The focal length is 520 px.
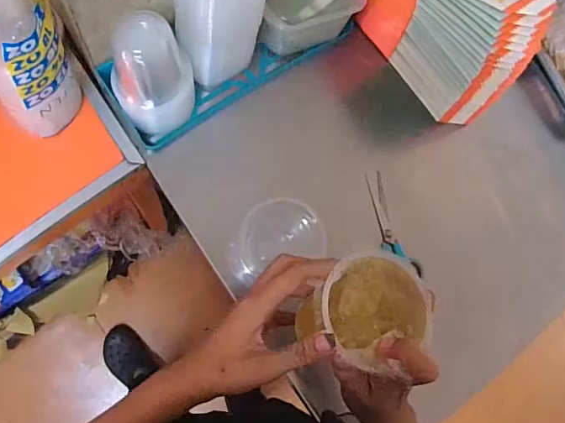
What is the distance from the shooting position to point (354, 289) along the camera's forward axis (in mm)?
365

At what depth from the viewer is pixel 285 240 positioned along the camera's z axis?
60.4 cm

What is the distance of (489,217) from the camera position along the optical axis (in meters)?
0.67

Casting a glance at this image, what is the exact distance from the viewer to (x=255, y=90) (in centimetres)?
67.9

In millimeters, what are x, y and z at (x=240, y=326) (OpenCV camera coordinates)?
(-31, 86, 382)

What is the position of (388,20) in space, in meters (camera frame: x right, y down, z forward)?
(0.142, -0.254, 0.645)

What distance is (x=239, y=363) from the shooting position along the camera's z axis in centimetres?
36.8

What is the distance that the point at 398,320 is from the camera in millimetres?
368

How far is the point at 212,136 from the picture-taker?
0.66 metres

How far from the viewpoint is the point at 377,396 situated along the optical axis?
391 mm

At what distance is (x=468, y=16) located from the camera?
0.51 meters

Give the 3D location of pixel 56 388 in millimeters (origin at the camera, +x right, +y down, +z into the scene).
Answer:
(-600, 471, 1229)
